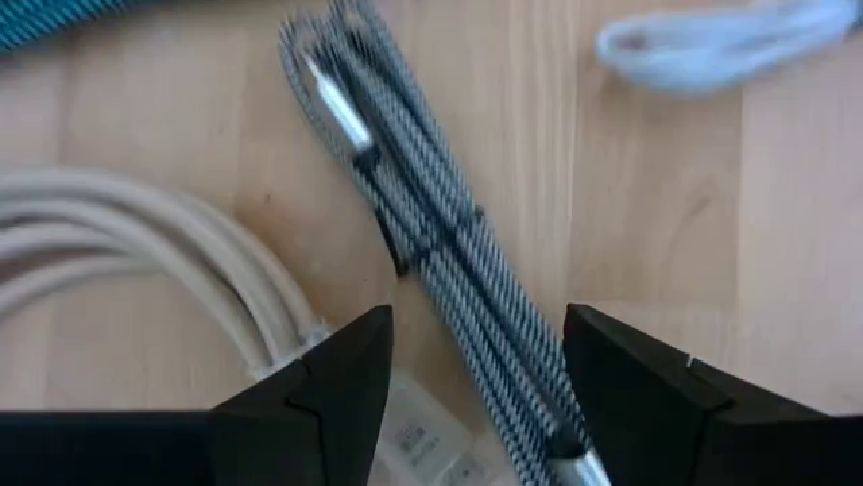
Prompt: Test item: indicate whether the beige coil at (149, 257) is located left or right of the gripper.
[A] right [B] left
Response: B

